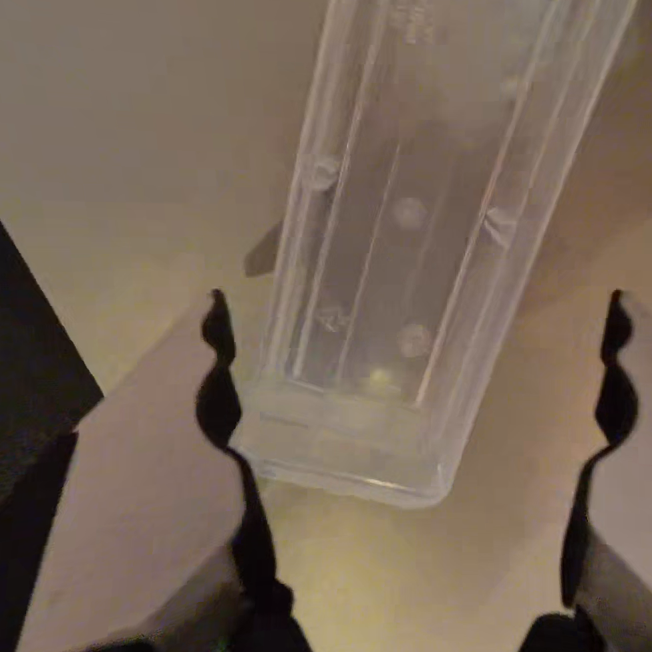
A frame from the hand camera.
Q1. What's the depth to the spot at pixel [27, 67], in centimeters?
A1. The camera is 15.6 cm from the spot at pixel [27, 67].

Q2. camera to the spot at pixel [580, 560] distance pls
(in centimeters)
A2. 7.0 cm.

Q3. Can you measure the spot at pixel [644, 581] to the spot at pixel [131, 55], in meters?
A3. Somewhere around 0.161 m.

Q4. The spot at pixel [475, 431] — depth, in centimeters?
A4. About 17.6 cm from the camera.

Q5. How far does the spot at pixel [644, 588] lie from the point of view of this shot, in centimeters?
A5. 5.7 cm, roughly.

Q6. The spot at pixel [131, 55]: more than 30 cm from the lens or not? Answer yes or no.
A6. no

